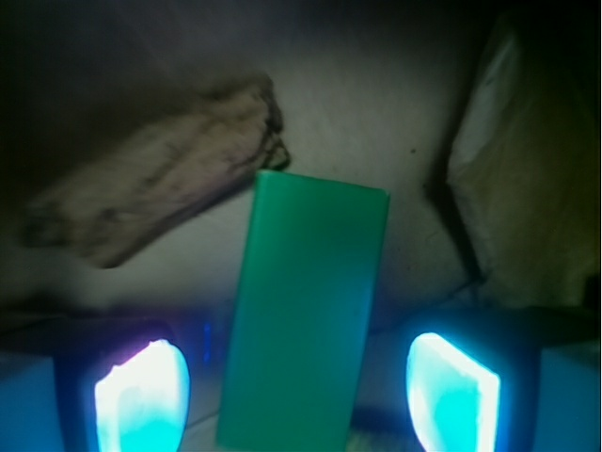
The spot at (96,300) appears at a camera distance of 78 millimetres.
In this image, the depth of the spot at (79,212) is roughly 71 millimetres.
In this image, the depth of the green block at pixel (306,312) is roughly 67 millimetres.
From where the picture was taken, the spot at (262,246) is about 66 millimetres away.
The distance between the lens and the spot at (379,89) is 76 millimetres.
